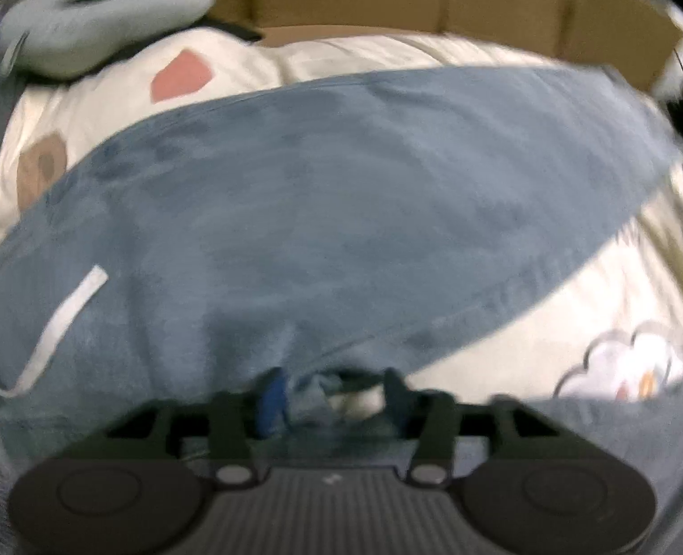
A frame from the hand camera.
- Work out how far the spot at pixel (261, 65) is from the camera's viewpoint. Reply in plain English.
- The scene depth at the spot at pixel (261, 65) is 280 mm.
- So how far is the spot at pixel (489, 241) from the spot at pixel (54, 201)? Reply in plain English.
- The spot at pixel (489, 241) and the spot at pixel (54, 201) are 319 mm apart.
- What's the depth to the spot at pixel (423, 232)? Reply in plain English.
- The scene depth at the spot at pixel (423, 232) is 184 mm.
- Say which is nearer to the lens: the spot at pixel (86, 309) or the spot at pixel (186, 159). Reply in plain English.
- Of the two, the spot at pixel (86, 309) and the spot at pixel (186, 159), the one nearest the camera is the spot at pixel (86, 309).
